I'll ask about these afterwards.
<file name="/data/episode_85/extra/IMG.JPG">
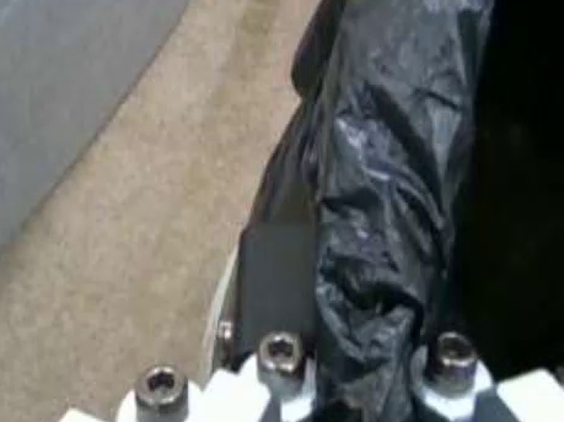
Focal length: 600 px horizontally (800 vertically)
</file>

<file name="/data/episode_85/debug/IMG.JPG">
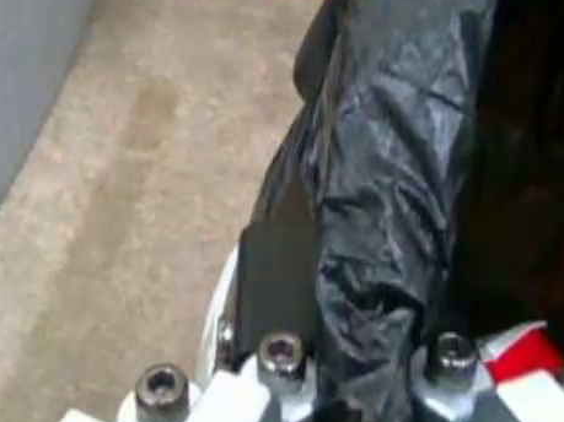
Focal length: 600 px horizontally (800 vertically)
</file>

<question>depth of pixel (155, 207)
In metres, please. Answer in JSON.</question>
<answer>{"value_m": 0.559}</answer>
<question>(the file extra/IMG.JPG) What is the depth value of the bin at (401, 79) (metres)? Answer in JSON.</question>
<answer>{"value_m": 0.111}</answer>
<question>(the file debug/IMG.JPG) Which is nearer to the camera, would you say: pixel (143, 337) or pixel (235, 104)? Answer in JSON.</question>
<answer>{"value": "pixel (143, 337)"}</answer>
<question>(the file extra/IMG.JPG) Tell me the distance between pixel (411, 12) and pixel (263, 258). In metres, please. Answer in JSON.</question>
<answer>{"value_m": 0.045}</answer>
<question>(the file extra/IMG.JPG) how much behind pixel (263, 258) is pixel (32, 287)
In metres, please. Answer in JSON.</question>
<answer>{"value_m": 0.429}</answer>
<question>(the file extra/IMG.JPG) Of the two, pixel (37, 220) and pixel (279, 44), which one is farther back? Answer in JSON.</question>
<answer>{"value": "pixel (279, 44)"}</answer>
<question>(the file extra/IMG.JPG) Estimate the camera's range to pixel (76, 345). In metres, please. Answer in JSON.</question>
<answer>{"value_m": 0.512}</answer>
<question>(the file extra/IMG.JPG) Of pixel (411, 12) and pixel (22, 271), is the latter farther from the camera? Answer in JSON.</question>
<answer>{"value": true}</answer>
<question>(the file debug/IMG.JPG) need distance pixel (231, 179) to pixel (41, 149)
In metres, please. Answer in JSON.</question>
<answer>{"value_m": 0.188}</answer>
